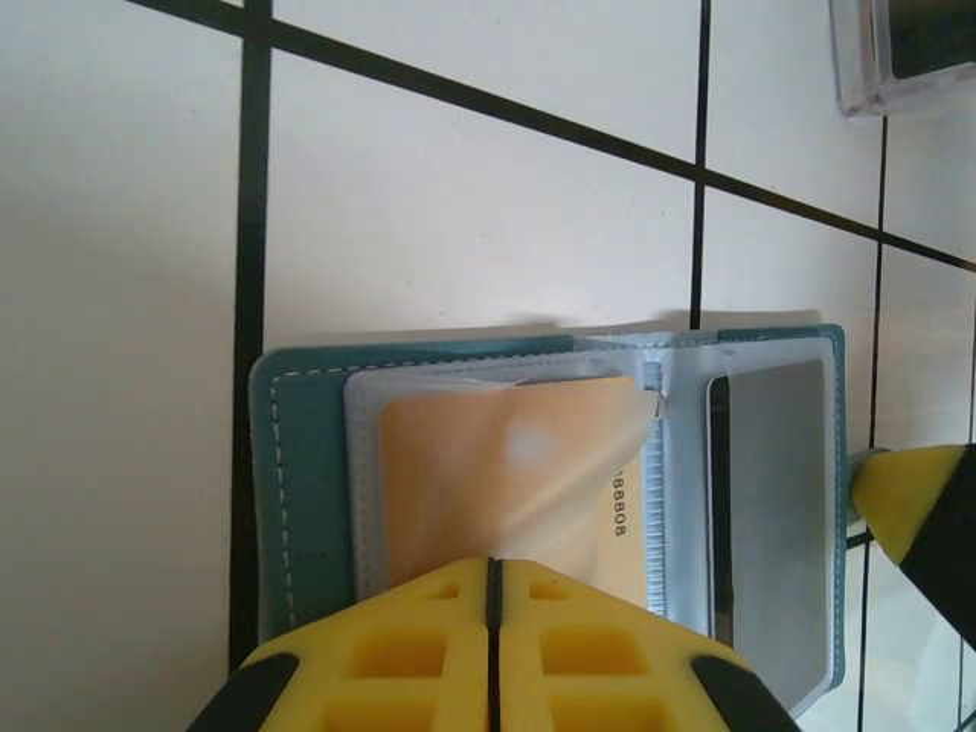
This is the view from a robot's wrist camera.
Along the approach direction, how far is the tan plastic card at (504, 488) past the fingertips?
roughly 0.014 m
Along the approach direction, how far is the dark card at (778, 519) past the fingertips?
roughly 0.053 m
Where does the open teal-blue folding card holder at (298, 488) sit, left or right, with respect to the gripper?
left
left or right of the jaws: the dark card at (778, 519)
right
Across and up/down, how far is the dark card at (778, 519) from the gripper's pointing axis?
right by 0.074 m and down by 0.031 m
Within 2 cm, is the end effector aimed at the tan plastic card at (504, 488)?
yep
